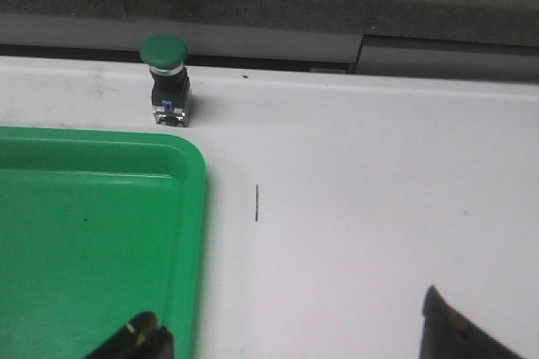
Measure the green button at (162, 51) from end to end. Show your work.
Physical size ≈ 3.7 cm
Opposite edges: (139, 51), (187, 51)
Size in pixels = 187 - 139 = 48 px
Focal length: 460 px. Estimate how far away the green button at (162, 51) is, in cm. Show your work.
Depth = focal length * physical size / size in pixels = 460 * 3.7 / 48 = 35.5 cm
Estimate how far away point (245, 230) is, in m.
0.384
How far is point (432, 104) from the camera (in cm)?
48.5
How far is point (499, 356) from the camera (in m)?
0.085
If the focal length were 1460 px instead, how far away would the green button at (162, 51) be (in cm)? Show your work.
Depth = focal length * physical size / size in pixels = 1460 * 3.7 / 48 = 112.5 cm
